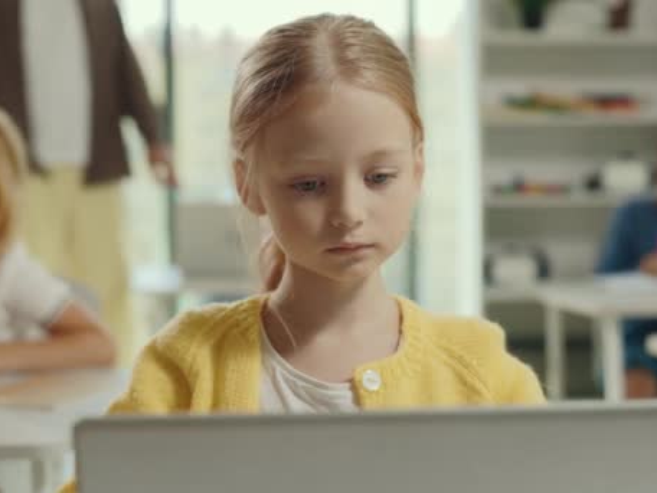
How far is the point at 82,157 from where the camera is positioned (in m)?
3.79

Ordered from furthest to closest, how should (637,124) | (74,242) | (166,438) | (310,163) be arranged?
(637,124)
(74,242)
(310,163)
(166,438)

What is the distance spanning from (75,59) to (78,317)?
7.17 ft

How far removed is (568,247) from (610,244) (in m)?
1.52

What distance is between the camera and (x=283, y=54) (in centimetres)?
87

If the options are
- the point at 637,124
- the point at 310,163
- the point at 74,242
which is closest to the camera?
the point at 310,163

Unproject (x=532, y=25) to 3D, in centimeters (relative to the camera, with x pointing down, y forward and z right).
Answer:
(-106, 489, 98)

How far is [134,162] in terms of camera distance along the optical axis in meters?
5.37

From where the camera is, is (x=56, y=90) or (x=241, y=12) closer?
(x=56, y=90)

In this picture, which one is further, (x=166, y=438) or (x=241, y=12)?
(x=241, y=12)

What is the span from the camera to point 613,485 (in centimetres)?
57

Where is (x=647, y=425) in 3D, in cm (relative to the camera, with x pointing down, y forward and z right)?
(10, 55, 17)

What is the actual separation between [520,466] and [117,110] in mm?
3499

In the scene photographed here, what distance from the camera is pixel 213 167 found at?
5.53 metres

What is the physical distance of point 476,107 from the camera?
5.04m

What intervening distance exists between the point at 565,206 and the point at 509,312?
2.00 feet

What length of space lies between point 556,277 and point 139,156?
2.30 m

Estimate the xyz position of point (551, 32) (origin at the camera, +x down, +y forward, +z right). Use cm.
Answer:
(-102, 484, 106)

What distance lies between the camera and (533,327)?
17.0ft

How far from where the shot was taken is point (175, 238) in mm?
5349

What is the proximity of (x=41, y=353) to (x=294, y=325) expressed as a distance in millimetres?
941

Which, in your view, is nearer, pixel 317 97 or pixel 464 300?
pixel 317 97

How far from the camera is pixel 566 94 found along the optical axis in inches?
202
